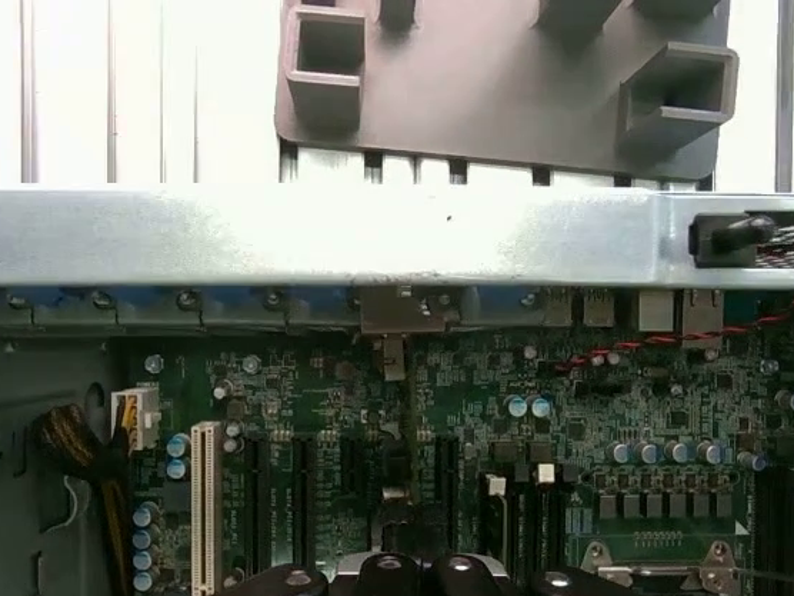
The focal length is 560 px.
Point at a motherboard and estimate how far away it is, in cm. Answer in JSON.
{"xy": [313, 446], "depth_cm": 23.4}
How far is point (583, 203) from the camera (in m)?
0.10
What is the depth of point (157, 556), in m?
0.24
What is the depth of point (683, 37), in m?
0.26
